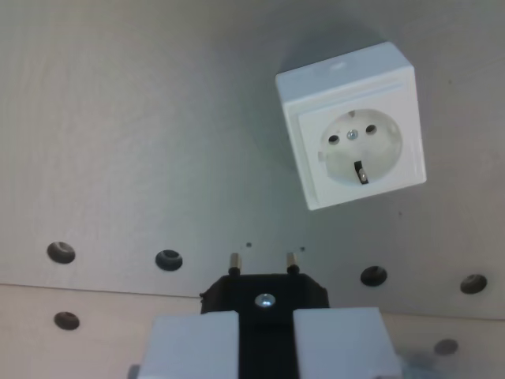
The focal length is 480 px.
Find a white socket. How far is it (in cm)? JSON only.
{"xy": [349, 104], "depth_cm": 22.0}
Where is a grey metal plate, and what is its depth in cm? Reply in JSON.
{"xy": [144, 144], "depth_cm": 28.1}
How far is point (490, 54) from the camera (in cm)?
25.9
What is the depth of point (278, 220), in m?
0.308
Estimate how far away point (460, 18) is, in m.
0.250
